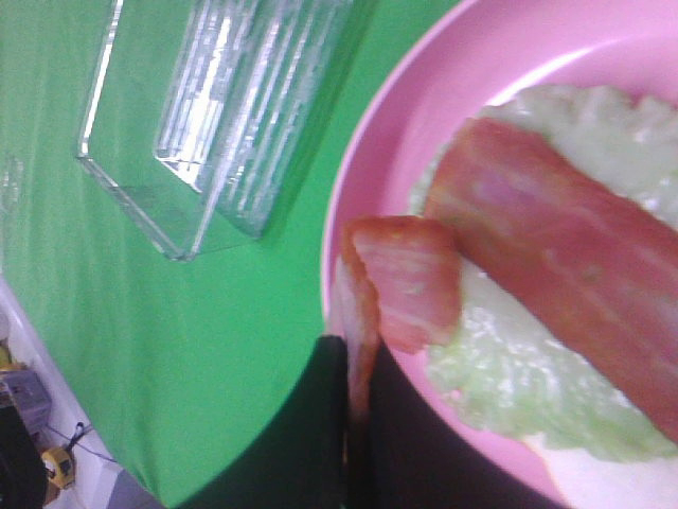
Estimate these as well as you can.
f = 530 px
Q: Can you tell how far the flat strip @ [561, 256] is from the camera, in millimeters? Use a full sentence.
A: The z-distance from the camera to the flat strip @ [561, 256] is 157 millimetres.
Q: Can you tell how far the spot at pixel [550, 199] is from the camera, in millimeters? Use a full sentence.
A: The z-distance from the camera to the spot at pixel [550, 199] is 159 millimetres.
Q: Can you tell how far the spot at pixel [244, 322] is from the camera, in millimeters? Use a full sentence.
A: The z-distance from the camera to the spot at pixel [244, 322] is 301 millimetres.
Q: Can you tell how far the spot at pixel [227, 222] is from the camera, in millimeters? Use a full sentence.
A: The z-distance from the camera to the spot at pixel [227, 222] is 300 millimetres.
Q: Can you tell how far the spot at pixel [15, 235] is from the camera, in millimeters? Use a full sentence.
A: The z-distance from the camera to the spot at pixel [15, 235] is 511 millimetres.
